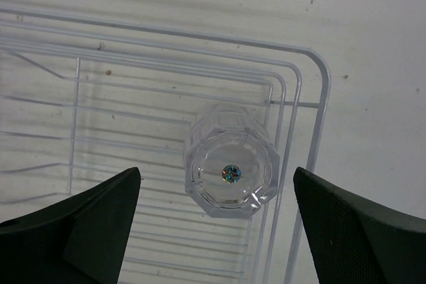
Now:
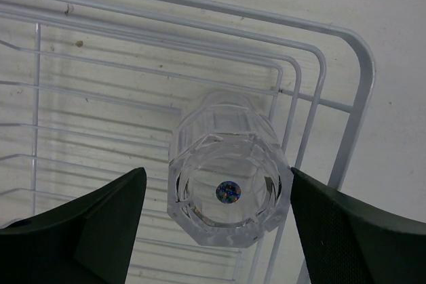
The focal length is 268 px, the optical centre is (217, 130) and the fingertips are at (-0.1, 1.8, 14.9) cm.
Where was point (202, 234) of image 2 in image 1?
[213, 209]
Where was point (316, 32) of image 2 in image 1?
[293, 52]
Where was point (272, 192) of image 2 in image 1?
[265, 171]
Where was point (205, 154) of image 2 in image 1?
[212, 144]
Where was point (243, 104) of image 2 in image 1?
[240, 111]
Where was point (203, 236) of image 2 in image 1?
[214, 210]
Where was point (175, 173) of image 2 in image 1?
[190, 158]
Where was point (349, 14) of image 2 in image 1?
[323, 39]
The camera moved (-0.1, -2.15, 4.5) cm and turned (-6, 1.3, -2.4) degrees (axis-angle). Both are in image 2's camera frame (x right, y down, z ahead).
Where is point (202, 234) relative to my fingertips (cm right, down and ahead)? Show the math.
Match in image 1: (213, 209)
Lens distortion: small
With the camera's turn undone = (213, 209) rotated by (6, -1.3, 2.4) degrees = (204, 179)
Disparity in y = 179 - 234 = -55 px
Pixels from centre = 179 - 130 = 49 px
Depth = (focal length · move down - pixels from centre · move ahead) / disparity = (268 · (-2.15) - 49 · 4.5) / (-55) = (-576.2 - 220.5) / (-55) = -796.7 / (-55) = 14.5 cm
Right of the camera = (x - centre x) · depth / focal length = (202 - 217) · 14.5 / 268 = -0.8 cm
Down from the camera = (y - centre y) · depth / focal length = (234 - 130) · 14.5 / 268 = 5.6 cm
Offset = (right, down, depth) - fingertips = (-0.8, 5.6, 14.5) - (-0.1, 1.8, 14.9) = (-0.7, 3.8, -0.4) cm
Would closing now pinch that exact spot? no
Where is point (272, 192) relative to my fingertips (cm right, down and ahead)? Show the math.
Match in image 1: (265, 171)
Lens distortion: small
With the camera's turn undone = (265, 171) rotated by (6, -1.3, 2.4) degrees = (257, 144)
Disparity in y = 144 - 192 = -48 px
Pixels from centre = 144 - 130 = 14 px
Depth = (focal length · move down - pixels from centre · move ahead) / disparity = (268 · (-2.15) - 14 · 4.5) / (-48) = (-576.2 - 63) / (-48) = -639.2 / (-48) = 13.3 cm
Right of the camera = (x - centre x) · depth / focal length = (272 - 217) · 13.3 / 268 = 2.7 cm
Down from the camera = (y - centre y) · depth / focal length = (192 - 130) · 13.3 / 268 = 3.1 cm
Offset = (right, down, depth) - fingertips = (2.7, 3.1, 13.3) - (-0.1, 1.8, 14.9) = (2.8, 1.3, -1.6) cm
Would closing now pinch that exact spot? maybe
